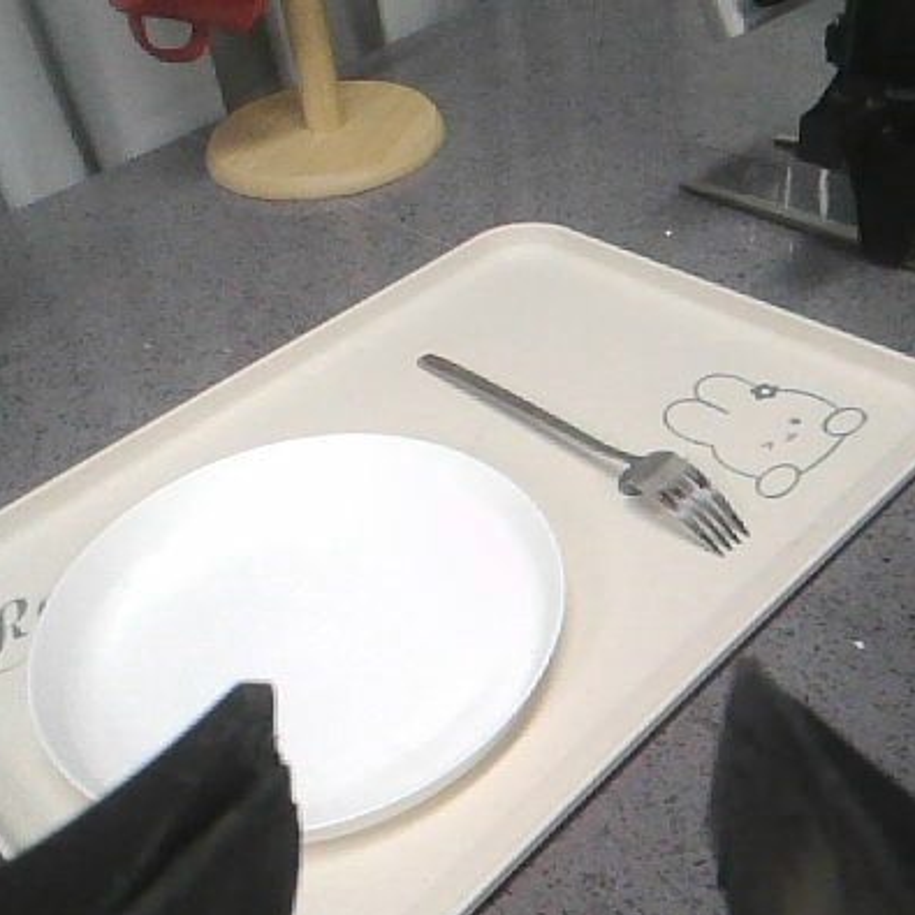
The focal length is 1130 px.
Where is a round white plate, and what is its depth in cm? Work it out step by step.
Location: (376, 577)
Endpoints: (61, 580), (541, 673)
Size in the image = √((541 − 61)² + (673 − 580)²) = 489 px
Real size ≈ 18.1 cm
Distance from the camera = focal length × real size ÷ size in the image = 1130 × 18.1 ÷ 489 = 41.8 cm
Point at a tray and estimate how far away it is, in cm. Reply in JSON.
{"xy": [807, 418], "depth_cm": 46.6}
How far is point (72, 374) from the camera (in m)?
0.561
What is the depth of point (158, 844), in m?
0.082
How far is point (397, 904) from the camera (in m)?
0.327
